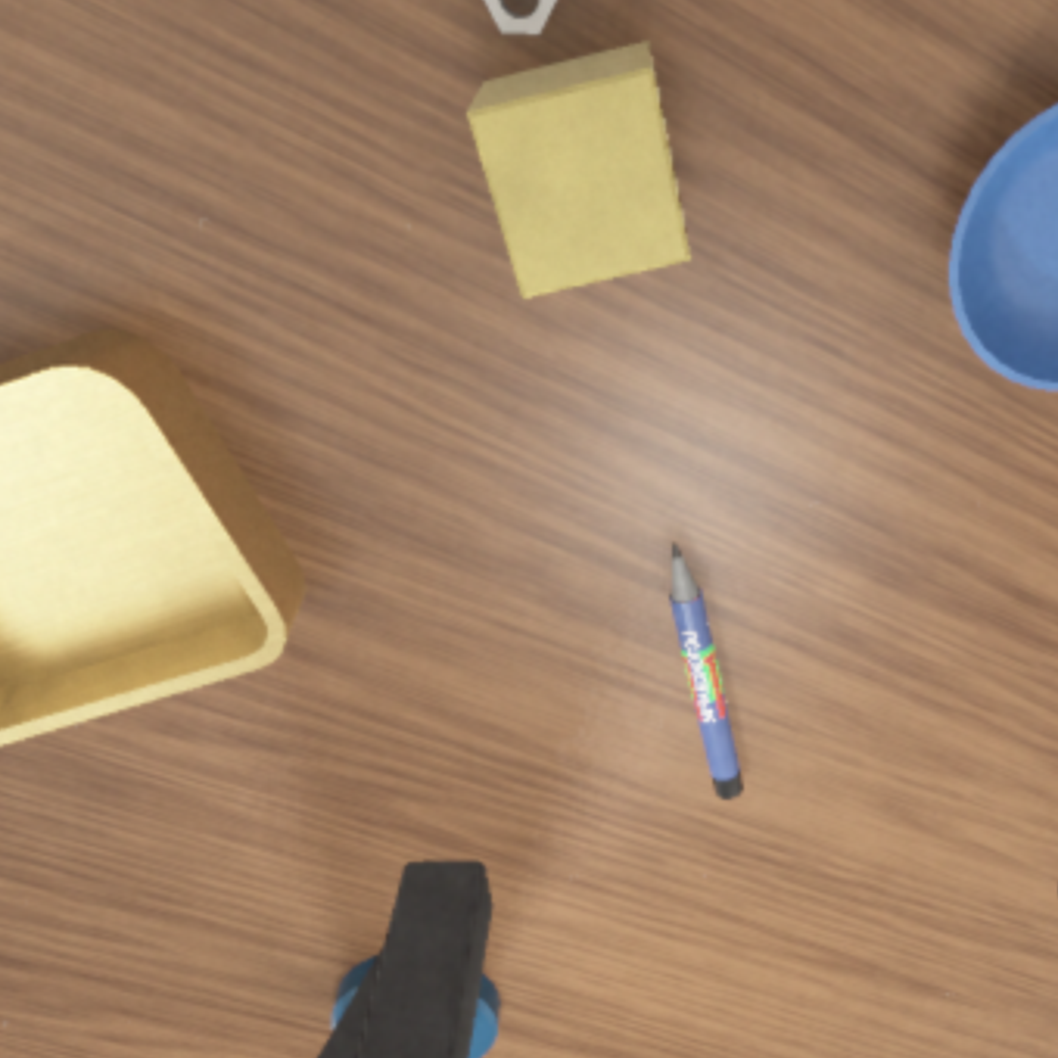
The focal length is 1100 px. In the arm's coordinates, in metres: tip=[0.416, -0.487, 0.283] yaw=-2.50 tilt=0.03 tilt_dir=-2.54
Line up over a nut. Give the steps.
Nut: at (496, 1)
Going straight down, the gripper lands at: (680, 242)
Offset right in the image ≈ -0.051 m
Offset up in the image ≈ 0.058 m
Image right, in the arm's axes = (cos(yaw), sin(yaw)) = (cos(-2.50), sin(-2.50)) = (-0.801, -0.598)
Image up, in the arm's axes = (-sin(yaw), cos(yaw)) = (0.598, -0.801)
Move = offset right × image right + offset up × image up = -0.051 × (-0.801, -0.598) + 0.058 × (0.598, -0.801) = (0.076, -0.016) m
Target = tip + move = (0.416, -0.487) + (0.076, -0.016) = (0.492, -0.503) m
Distance to move = √(0.076² + (-0.016)²) = 0.078 m
Lined up before the move (within 0.02 m)? 0.078 ≥ 0.02, so no
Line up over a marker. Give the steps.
Marker: at (704, 679)
Going straight down, the gripper lands at: (680, 242)
Offset right in the image ≈ 0.009 m
Offset up in the image ≈ -0.192 m
Image right, in the arm's axes = (cos(yaw), sin(yaw)) = (cos(-2.50), sin(-2.50)) = (-0.801, -0.598)
Image up, in the arm's axes = (-sin(yaw), cos(yaw)) = (0.598, -0.801)
Move = offset right × image right + offset up × image up = 0.009 × (-0.801, -0.598) + (-0.192) × (0.598, -0.801) = (-0.122, 0.148) m
Target = tip + move = (0.416, -0.487) + (-0.122, 0.148) = (0.294, -0.339) m
Distance to move = √((-0.122)² + 0.148²) = 0.192 m
Lined up before the move (within 0.02 m)? 0.192 ≥ 0.02, so no
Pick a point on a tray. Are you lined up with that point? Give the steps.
Tray: at (29, 543)
Going straight down, the gripper lands at: (680, 242)
Offset right in the image ≈ -0.254 m
Offset up in the image ≈ -0.120 m
Image right, in the arm's axes = (cos(yaw), sin(yaw)) = (cos(-2.50), sin(-2.50)) = (-0.801, -0.598)
Image up, in the arm's axes = (-sin(yaw), cos(yaw)) = (0.598, -0.801)
Move = offset right × image right + offset up × image up = -0.254 × (-0.801, -0.598) + (-0.120) × (0.598, -0.801) = (0.132, 0.248) m
Target = tip + move = (0.416, -0.487) + (0.132, 0.248) = (0.548, -0.239) m
Distance to move = √(0.132² + 0.248²) = 0.281 m
Lined up (within 0.02 m)? 0.281 ≥ 0.02, so no
